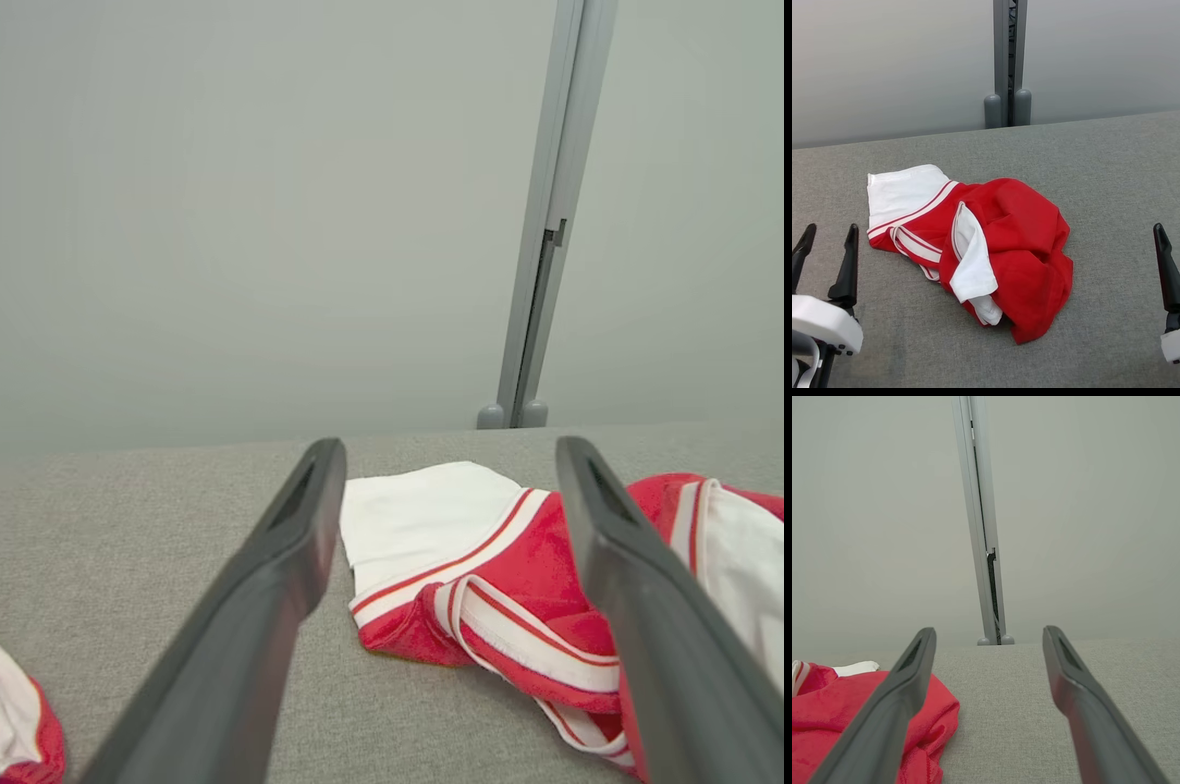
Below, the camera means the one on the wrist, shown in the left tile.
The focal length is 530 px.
In this image, the depth of the point at (30, 750) is roughly 20.6 cm.
The z-distance from the camera to the point at (472, 29) is 55.3 cm.
Measured from the camera, the point at (290, 122) is 57.1 cm away.
Measured point to point, the point at (30, 750) and the point at (324, 286) are 51.9 cm apart.
